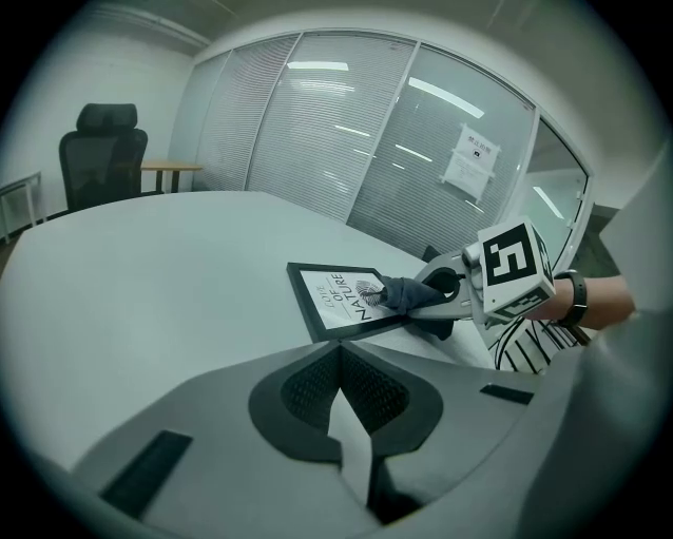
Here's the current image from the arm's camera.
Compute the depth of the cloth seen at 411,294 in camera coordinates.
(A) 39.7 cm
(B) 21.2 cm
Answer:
(B) 21.2 cm
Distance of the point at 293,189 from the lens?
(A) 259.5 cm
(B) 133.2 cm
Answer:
(B) 133.2 cm
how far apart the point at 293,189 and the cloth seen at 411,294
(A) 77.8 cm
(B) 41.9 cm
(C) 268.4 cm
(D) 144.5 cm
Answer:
(D) 144.5 cm
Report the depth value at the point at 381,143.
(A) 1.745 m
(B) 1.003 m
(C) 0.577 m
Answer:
(B) 1.003 m
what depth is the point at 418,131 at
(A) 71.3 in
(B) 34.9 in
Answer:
(B) 34.9 in
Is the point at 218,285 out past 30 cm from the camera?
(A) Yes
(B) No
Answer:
(B) No
